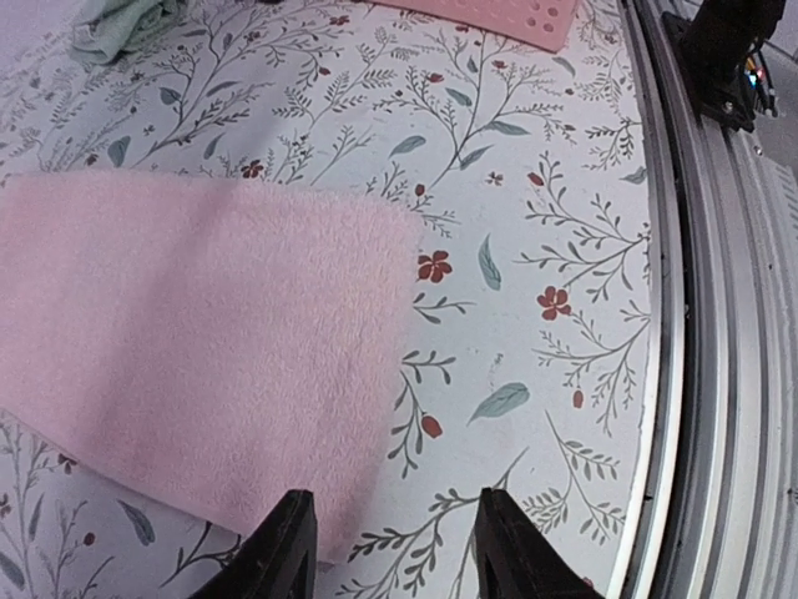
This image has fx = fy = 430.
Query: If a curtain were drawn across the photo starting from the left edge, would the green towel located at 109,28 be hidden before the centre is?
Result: Yes
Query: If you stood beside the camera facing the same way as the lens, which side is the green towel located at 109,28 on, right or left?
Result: Left
